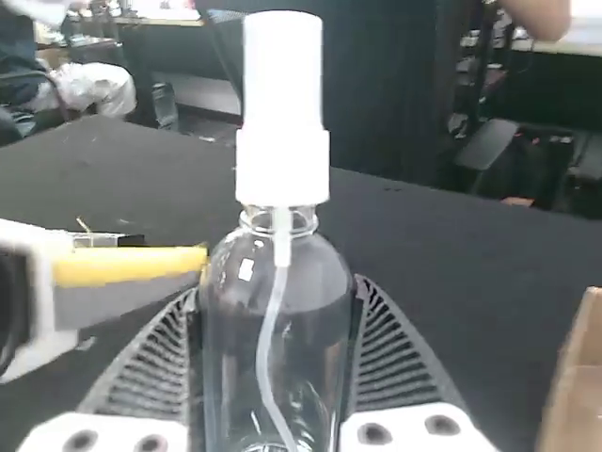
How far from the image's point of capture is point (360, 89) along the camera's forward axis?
2.326ft

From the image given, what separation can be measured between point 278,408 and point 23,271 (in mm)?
127

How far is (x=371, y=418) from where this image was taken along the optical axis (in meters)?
0.08

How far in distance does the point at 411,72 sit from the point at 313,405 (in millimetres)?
633

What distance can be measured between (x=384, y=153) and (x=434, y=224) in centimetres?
41.9

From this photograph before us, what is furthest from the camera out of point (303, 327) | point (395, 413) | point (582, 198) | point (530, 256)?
point (582, 198)

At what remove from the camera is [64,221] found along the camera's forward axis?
409 millimetres

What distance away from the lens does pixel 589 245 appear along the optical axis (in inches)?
12.76

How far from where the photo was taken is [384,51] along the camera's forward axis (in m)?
0.66

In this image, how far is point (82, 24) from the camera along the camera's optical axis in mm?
1835

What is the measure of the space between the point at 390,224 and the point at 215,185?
195mm

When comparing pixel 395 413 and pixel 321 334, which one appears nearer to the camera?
pixel 395 413

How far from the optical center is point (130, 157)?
518mm

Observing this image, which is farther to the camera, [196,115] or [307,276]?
[196,115]

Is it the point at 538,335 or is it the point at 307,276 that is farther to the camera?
the point at 538,335

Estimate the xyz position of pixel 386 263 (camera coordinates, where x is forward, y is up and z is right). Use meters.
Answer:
(0.318, -0.031, 0.068)

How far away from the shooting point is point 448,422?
7.9 cm

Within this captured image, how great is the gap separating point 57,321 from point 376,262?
21.0cm

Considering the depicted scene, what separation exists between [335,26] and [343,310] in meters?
0.63

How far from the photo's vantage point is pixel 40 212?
1.392 feet

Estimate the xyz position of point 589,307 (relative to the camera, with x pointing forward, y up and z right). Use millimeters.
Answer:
(239, -48, 165)

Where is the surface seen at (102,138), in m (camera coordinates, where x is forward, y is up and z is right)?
(0.571, 0.109, -0.256)

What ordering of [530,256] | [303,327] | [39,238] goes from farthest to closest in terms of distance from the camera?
[530,256], [39,238], [303,327]
